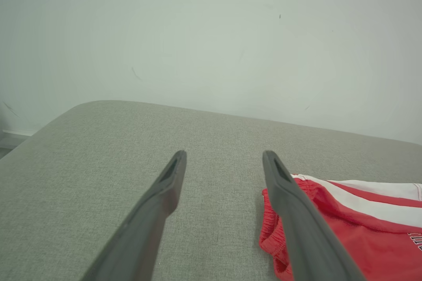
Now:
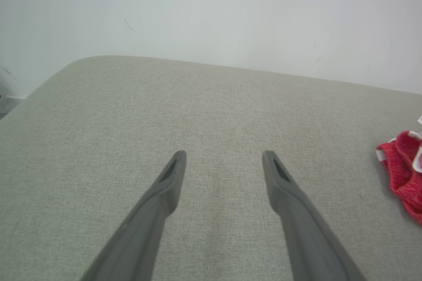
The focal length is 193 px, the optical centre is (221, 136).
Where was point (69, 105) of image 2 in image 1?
[74, 148]
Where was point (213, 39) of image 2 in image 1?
[210, 88]
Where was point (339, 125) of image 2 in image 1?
[329, 172]
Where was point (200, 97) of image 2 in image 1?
[200, 144]
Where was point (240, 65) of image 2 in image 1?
[235, 112]
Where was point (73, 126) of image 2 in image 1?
[77, 169]
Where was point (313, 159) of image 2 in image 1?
hidden
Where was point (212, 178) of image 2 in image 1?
[212, 225]
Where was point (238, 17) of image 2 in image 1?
[233, 71]
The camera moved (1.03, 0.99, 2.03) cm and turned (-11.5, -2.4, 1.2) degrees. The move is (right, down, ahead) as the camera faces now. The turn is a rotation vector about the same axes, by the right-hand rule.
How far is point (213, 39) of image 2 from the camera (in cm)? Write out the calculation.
Same point in image 1: (210, 88)
Lens distortion: small
With the camera's turn undone = (210, 88) rotated by (11.5, 2.4, -1.2) degrees = (216, 44)
Parallax in y = 44 - 39 = 5 px, too small to triangulate
Depth by eye: about 54.4 cm
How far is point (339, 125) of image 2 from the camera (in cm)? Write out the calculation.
Same point in image 1: (329, 172)
Lens distortion: small
With the camera's turn undone = (329, 172) rotated by (11.5, 2.4, -1.2) degrees = (338, 131)
Parallax in y = 131 - 125 = 6 px, too small to triangulate
Depth by eye: about 30.2 cm
